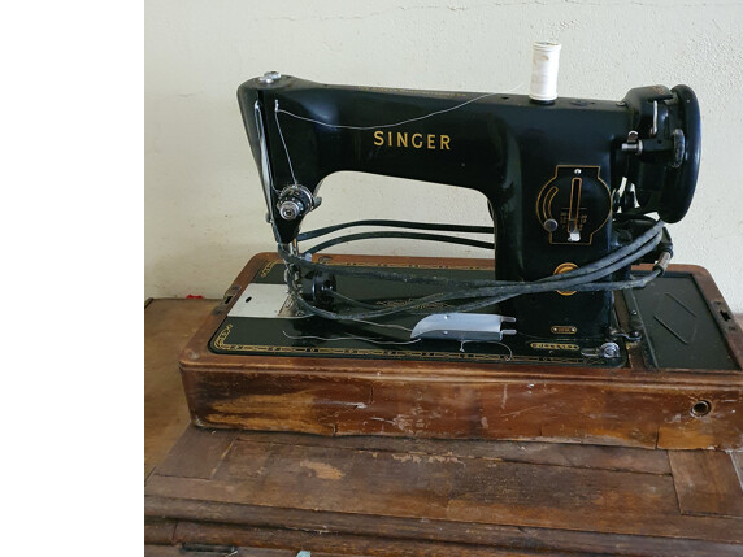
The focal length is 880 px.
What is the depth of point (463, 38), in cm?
95.2
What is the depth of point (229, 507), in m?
0.72
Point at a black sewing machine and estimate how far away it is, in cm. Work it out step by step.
Pixel: (481, 316)
Endpoints: (246, 268), (717, 292)
Size in pixels = sqrt((717 - 246)^2 + (292 - 268)^2) = 472 px
Actual size: about 42.6 cm
Distance = focal length * actual size / size in pixels = 880 * 42.6 / 472 = 79.4 cm
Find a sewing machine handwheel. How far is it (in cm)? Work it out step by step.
Pixel: (680, 160)
Endpoints: (668, 221), (691, 90)
Size in pixels = sqrt((691 - 668)^2 + (221 - 90)^2) = 133 px
Actual size: about 11.6 cm
Distance = focal length * actual size / size in pixels = 880 * 11.6 / 133 = 76.8 cm
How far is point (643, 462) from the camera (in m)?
0.77
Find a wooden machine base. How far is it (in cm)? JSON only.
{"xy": [483, 378], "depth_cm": 76.9}
